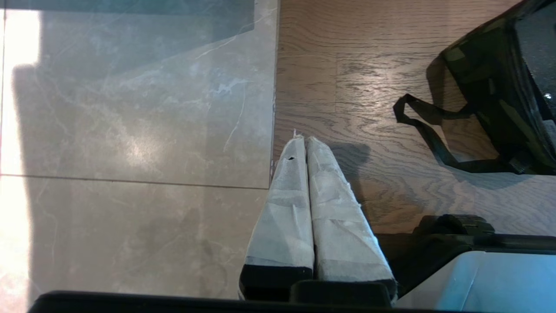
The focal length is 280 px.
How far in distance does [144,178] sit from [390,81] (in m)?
0.568

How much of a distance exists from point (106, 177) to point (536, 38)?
0.829 m

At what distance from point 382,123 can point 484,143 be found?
0.221m

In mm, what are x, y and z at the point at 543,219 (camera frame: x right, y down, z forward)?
(548, 128, 587)

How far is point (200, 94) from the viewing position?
594 mm

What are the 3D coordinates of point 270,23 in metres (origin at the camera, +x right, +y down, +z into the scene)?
(-0.029, -0.293, 0.592)

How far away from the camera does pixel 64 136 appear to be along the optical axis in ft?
1.967

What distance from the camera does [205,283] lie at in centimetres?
59.2

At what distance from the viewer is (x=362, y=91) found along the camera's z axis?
1.934ft

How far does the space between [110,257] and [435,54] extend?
0.829 meters

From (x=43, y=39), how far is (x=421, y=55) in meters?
0.828

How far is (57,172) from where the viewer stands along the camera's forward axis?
0.601 m

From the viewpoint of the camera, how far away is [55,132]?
60.0 cm

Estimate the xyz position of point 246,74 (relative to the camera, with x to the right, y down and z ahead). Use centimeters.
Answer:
(-8.0, -18.1, 59.3)

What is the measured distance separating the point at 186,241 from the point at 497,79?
0.657 metres

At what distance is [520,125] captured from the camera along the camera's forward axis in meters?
0.451

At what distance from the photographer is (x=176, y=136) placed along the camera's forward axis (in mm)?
593

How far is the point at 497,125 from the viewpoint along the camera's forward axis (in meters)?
0.508
